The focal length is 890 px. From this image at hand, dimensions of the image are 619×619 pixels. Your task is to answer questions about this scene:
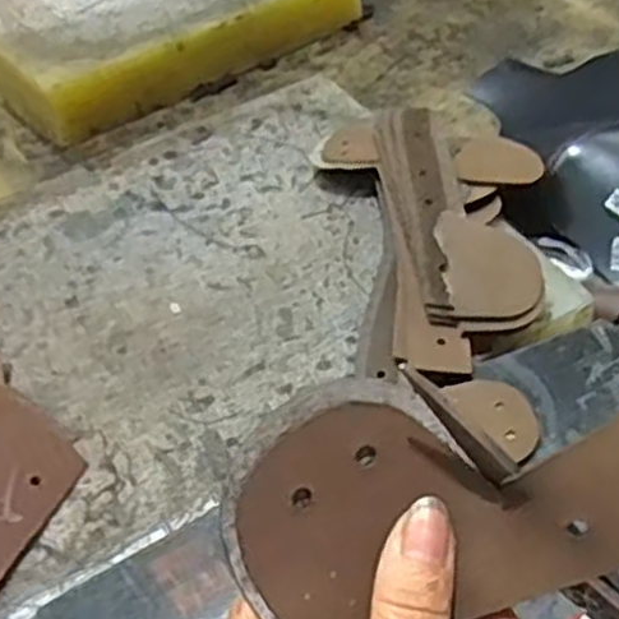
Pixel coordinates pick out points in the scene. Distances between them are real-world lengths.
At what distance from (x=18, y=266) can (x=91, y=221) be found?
51 millimetres

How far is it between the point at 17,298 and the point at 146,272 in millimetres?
73

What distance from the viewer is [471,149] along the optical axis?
0.573 metres

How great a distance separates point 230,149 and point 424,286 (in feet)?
0.710

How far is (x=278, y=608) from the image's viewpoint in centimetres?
20.2

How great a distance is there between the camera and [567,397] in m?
0.431

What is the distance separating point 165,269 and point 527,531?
383 millimetres

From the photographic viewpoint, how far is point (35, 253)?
22.99 inches

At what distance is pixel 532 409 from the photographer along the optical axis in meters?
0.426

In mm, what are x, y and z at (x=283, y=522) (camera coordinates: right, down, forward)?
(-6, 49, 204)

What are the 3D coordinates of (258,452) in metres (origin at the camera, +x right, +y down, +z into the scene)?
(-0.011, 0.033, 0.204)

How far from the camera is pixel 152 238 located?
57.9 cm

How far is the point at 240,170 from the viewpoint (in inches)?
24.34

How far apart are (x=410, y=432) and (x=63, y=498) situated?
0.280 meters

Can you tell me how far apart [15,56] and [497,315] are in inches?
18.50

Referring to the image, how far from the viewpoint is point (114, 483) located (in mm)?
451

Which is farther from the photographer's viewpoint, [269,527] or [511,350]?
[511,350]

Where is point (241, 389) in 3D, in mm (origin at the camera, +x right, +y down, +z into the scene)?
(-33, 43, 480)

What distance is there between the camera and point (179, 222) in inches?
23.13
